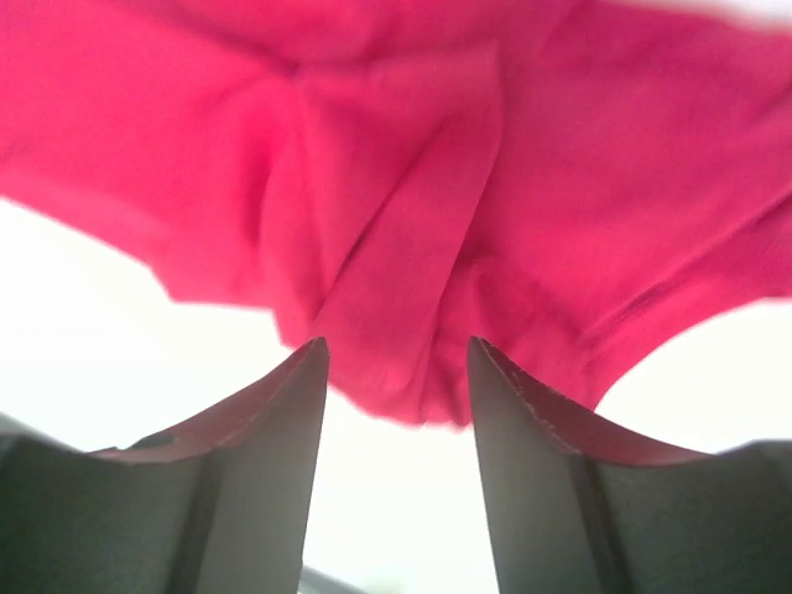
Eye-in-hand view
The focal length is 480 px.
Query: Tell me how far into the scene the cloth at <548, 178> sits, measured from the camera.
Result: 20.3 cm
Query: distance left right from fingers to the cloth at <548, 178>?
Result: 6.5 cm right
